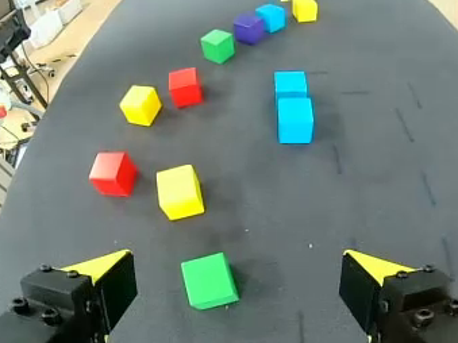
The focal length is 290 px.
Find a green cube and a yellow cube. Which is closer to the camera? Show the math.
Green cube: pixel (207, 276), depth ≈ 17.1 cm
Yellow cube: pixel (180, 199), depth ≈ 20.8 cm
Comparison: 17.1 < 20.8
Closer to the camera: green cube
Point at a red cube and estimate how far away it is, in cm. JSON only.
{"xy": [114, 172], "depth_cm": 22.7}
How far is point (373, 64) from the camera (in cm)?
32.8
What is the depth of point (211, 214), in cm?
23.1
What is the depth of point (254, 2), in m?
0.455
